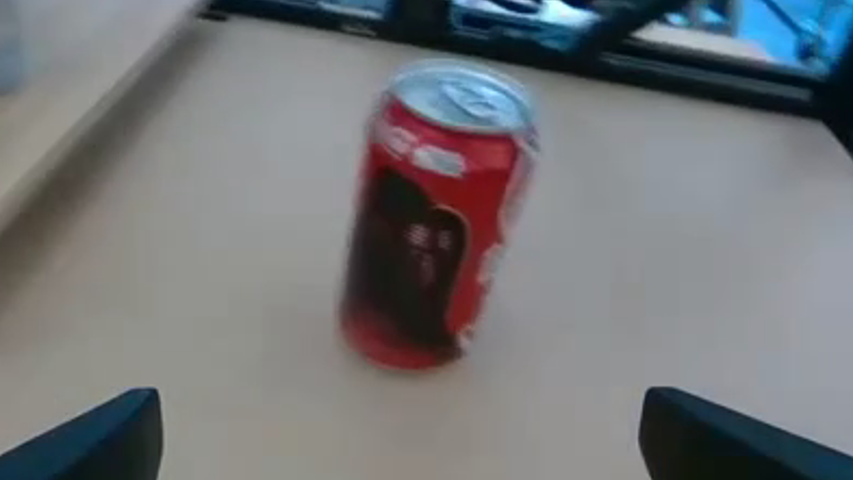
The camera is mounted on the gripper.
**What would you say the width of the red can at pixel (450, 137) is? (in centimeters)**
about 6.2 centimeters

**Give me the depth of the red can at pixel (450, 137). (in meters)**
about 0.259 meters

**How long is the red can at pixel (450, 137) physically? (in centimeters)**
about 13.4 centimeters

